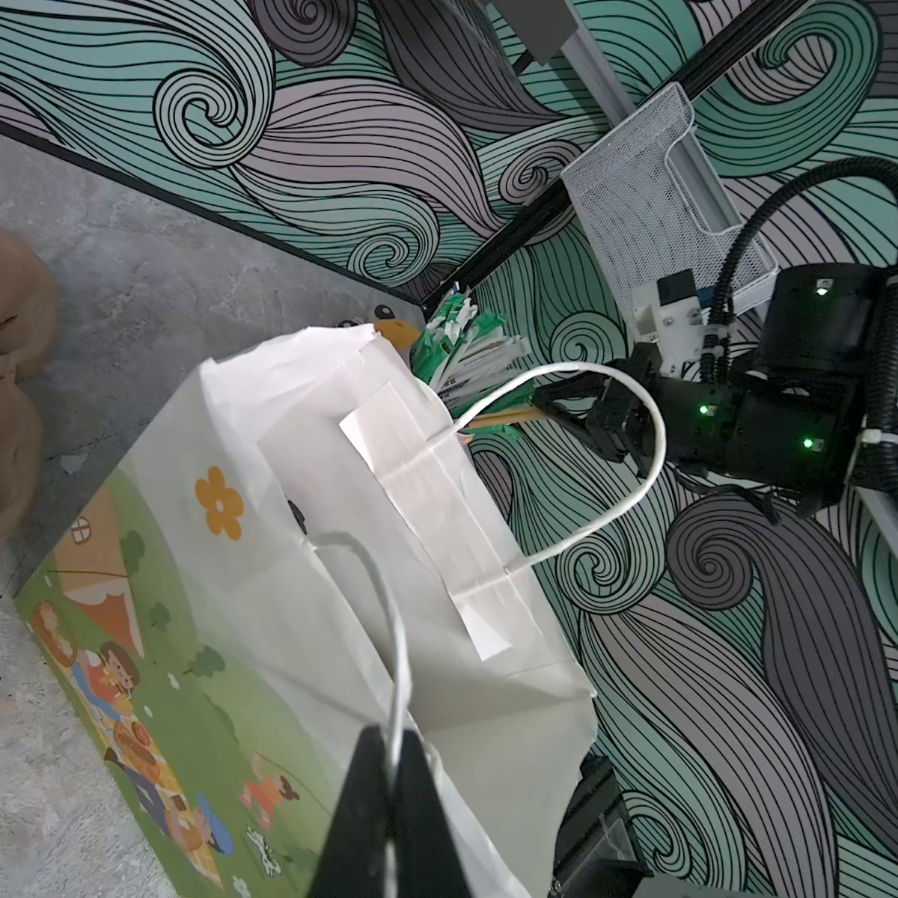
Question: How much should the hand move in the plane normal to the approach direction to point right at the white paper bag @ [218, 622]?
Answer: Left by 0.063 metres; down by 0.055 metres.

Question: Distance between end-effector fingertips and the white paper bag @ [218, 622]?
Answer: 0.125 metres.

